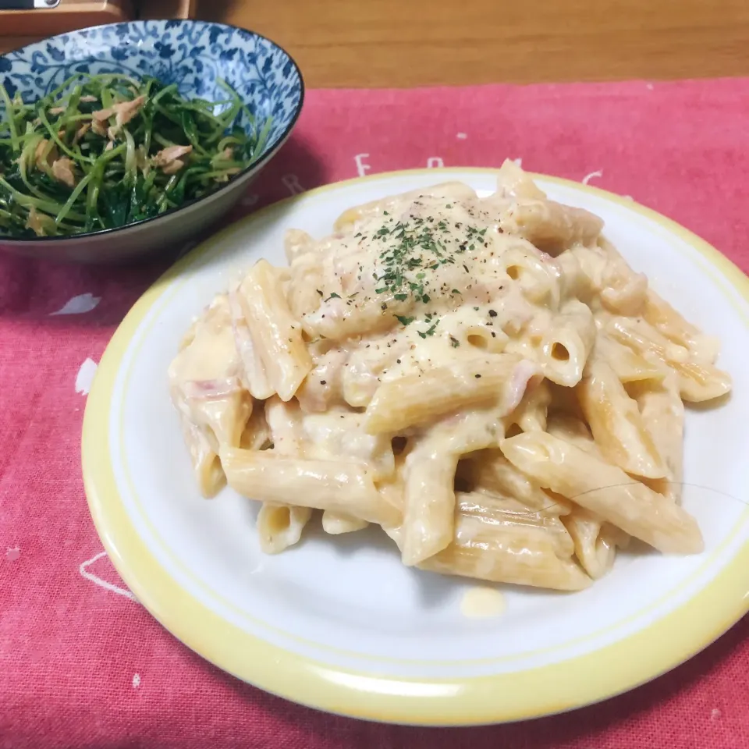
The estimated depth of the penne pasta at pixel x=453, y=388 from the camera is 31.1 centimeters.
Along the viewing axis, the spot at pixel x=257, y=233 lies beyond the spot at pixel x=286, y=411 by 7.3 centimeters.
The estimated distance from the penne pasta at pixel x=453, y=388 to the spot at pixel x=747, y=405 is 10.0 centimeters.
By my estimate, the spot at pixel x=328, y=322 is 33.2 centimeters from the camera.
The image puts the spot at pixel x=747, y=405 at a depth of 33.3 centimeters.
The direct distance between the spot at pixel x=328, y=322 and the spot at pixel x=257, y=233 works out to 8.9 centimeters.
